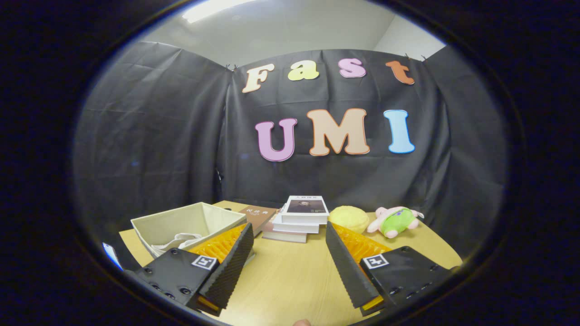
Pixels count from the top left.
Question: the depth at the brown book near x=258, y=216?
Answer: That's 609 mm.

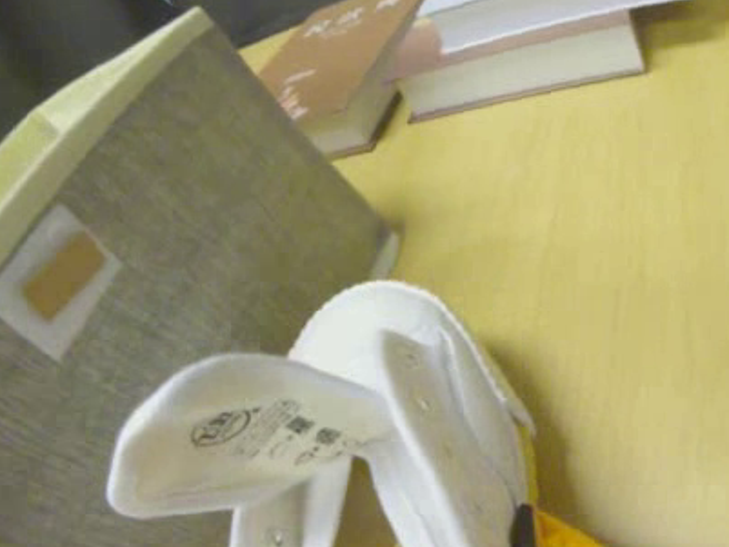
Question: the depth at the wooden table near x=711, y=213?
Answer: That's 229 mm.

